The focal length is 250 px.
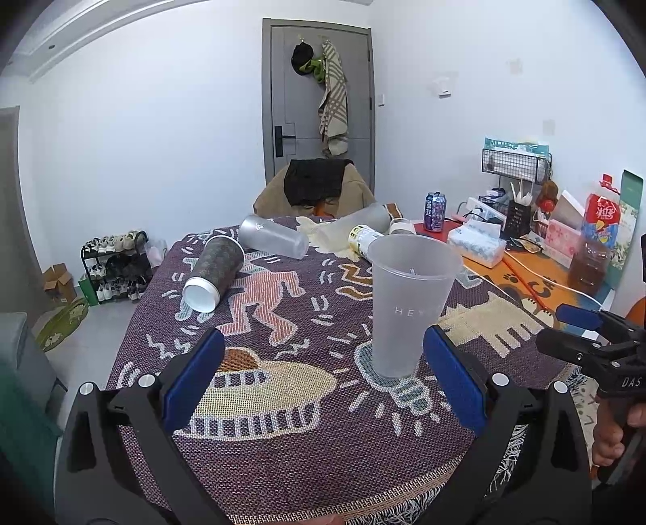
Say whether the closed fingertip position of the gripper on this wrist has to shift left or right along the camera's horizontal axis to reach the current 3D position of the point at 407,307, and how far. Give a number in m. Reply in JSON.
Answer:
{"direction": "right", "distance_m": 0.071}

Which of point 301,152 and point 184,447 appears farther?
point 301,152

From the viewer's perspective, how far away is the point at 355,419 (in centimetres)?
21.3

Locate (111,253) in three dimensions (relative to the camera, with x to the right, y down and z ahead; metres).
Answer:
(-1.615, -0.043, 1.387)

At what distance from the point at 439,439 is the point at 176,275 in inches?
21.01

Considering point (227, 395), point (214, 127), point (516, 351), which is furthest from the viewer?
point (214, 127)

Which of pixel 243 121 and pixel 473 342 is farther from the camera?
pixel 243 121

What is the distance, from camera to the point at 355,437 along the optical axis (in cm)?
19.5

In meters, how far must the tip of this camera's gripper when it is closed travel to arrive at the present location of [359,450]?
0.157

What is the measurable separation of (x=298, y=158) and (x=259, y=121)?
41.8cm

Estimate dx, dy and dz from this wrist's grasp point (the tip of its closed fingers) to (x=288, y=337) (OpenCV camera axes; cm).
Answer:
(-4.6, 7.2, 19.5)

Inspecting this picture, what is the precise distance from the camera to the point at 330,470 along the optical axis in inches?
6.37

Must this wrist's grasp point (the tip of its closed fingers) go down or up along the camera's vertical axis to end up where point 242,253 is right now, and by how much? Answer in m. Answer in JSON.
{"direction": "up", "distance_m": 0.046}

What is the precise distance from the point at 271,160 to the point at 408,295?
1.761 meters

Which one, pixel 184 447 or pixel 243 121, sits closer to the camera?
pixel 184 447

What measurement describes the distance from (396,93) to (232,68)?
1194 millimetres

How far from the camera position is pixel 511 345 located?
0.272 meters

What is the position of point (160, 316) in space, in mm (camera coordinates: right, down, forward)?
(-265, 94, 336)

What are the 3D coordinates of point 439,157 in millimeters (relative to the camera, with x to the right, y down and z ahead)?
(660, -573, 1210)

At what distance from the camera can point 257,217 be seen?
0.563 metres

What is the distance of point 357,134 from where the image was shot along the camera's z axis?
180.1cm

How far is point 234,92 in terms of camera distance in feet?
4.627

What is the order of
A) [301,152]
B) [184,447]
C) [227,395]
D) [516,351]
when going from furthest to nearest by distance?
1. [301,152]
2. [516,351]
3. [227,395]
4. [184,447]

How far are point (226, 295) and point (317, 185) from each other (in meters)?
0.829

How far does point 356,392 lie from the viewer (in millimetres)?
245

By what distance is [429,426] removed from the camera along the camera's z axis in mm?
195

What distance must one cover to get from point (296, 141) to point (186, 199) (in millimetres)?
940
